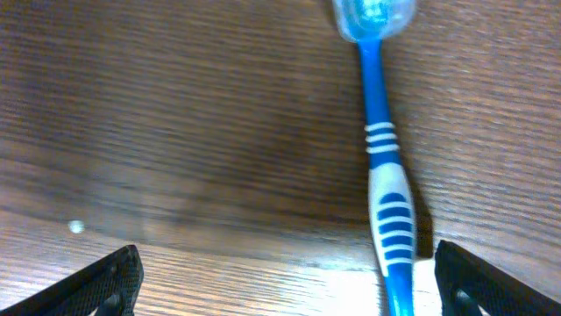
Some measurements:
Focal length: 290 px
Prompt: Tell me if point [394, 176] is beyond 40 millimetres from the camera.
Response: yes

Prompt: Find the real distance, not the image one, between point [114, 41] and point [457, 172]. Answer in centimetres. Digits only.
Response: 13

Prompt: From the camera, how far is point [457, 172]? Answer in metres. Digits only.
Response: 0.10

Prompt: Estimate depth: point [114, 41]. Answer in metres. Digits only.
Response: 0.10

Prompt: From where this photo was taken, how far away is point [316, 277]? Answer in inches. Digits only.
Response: 4

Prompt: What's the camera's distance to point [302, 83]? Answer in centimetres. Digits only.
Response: 10

